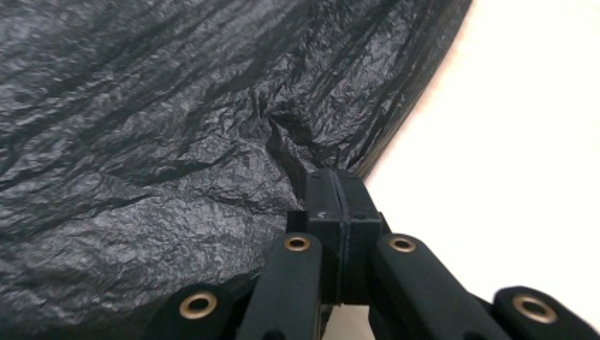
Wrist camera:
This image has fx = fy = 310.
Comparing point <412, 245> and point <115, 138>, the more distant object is point <115, 138>.
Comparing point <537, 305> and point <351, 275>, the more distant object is point <351, 275>.
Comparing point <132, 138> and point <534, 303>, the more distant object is point <132, 138>.
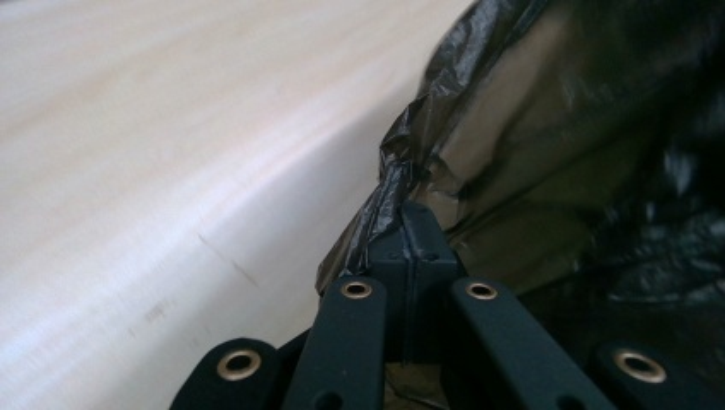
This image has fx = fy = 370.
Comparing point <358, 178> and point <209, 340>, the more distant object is point <358, 178>.
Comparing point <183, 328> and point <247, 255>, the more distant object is point <247, 255>.
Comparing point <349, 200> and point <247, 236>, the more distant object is point <349, 200>.
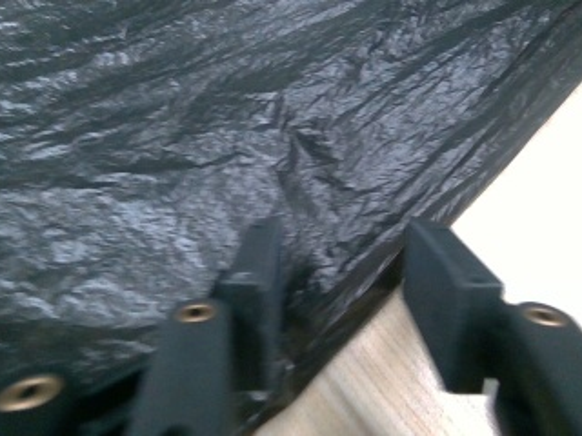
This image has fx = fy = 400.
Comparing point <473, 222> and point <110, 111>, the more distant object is point <110, 111>.
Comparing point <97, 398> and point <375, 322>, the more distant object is point <375, 322>.
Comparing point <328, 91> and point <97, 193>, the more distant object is point <328, 91>.
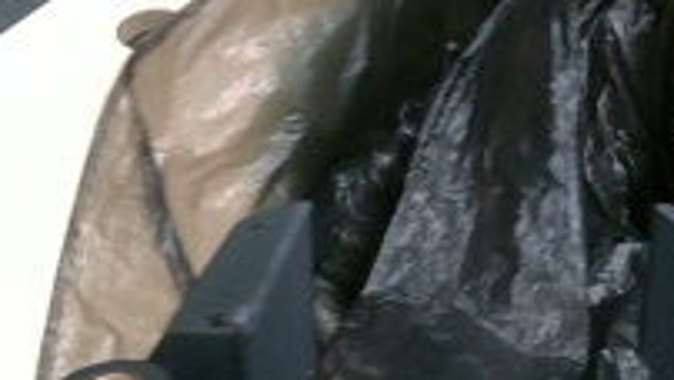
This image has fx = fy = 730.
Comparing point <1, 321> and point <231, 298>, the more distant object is point <1, 321>.
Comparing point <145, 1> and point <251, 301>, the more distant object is point <145, 1>.
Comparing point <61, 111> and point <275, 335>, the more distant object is point <61, 111>.
